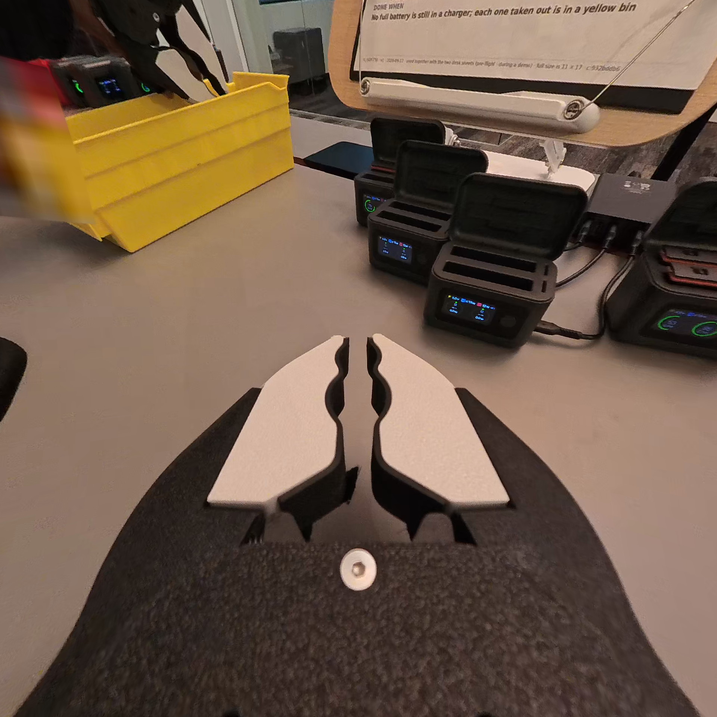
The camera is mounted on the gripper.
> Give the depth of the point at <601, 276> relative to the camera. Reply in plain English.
The distance from the camera to the point at <601, 276> is 26.1 centimetres.
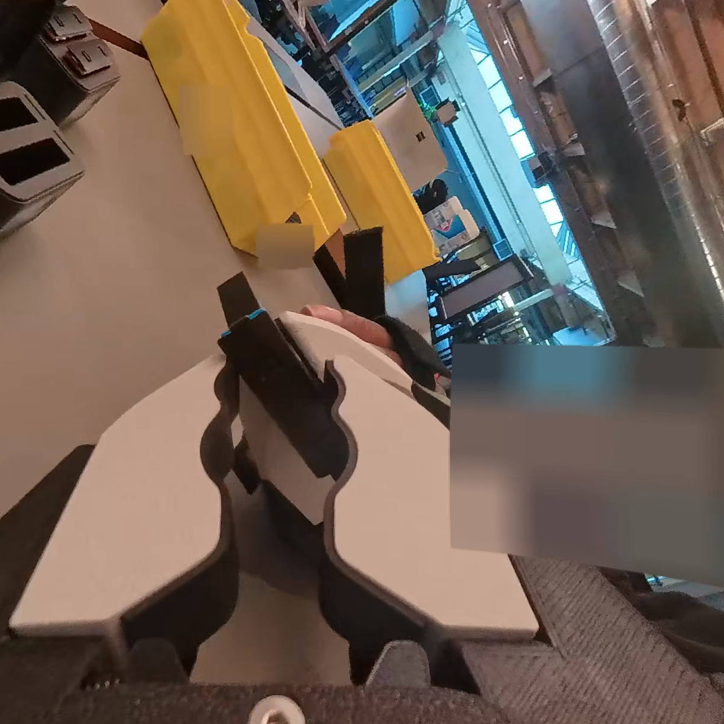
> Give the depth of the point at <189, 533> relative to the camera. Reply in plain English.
The distance from the camera to the point at <189, 533> is 6.9 centimetres.
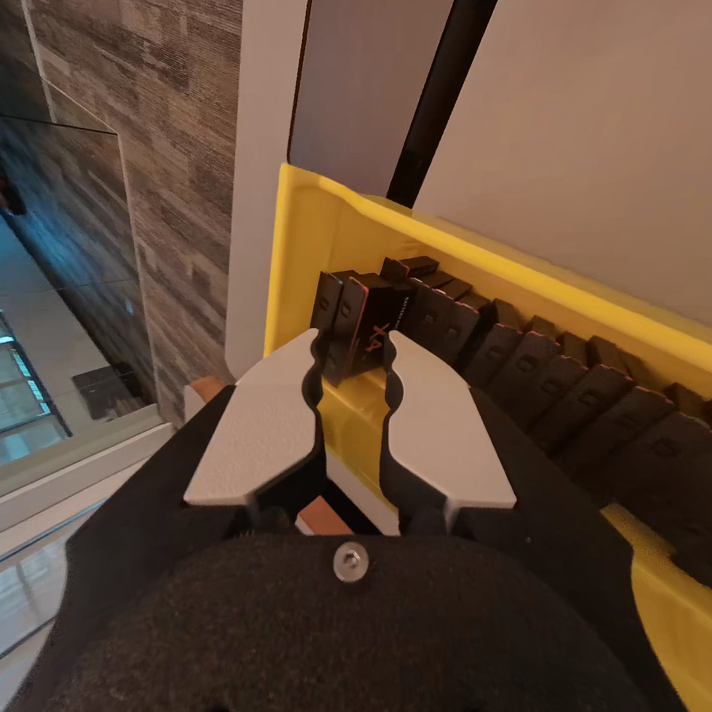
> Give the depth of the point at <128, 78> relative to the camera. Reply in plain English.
The distance from the camera to the point at <128, 78> is 159.2 centimetres.
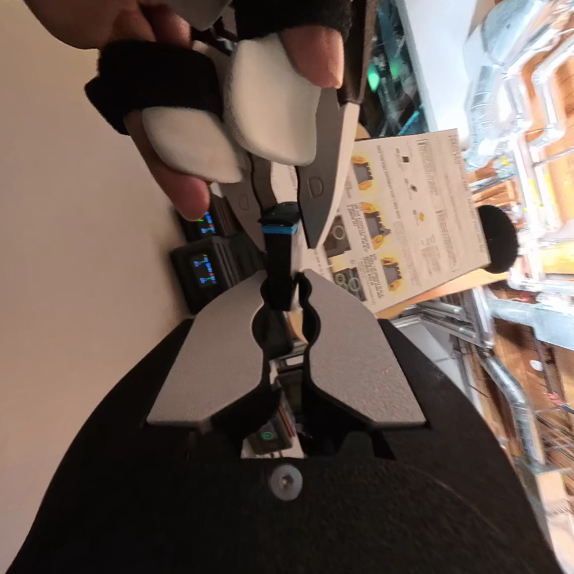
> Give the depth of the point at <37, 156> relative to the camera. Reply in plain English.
The distance from the camera to the point at <37, 156> is 15.8 centimetres.
